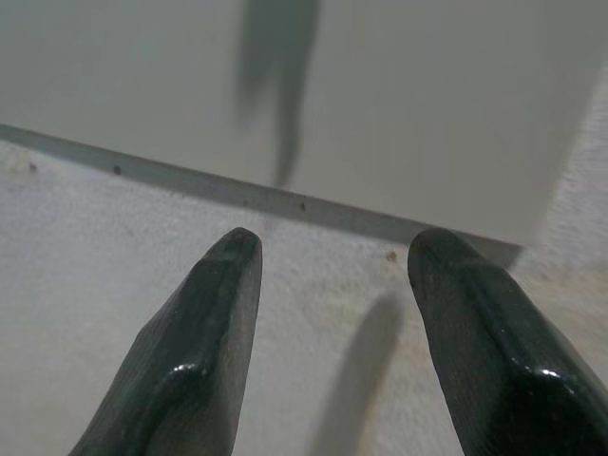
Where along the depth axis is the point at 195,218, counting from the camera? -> 136 mm
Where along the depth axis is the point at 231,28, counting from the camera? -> 103 mm
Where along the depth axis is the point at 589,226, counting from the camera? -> 93 mm
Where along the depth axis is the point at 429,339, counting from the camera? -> 99 mm
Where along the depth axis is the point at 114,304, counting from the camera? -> 167 mm
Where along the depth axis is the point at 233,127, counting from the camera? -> 114 mm
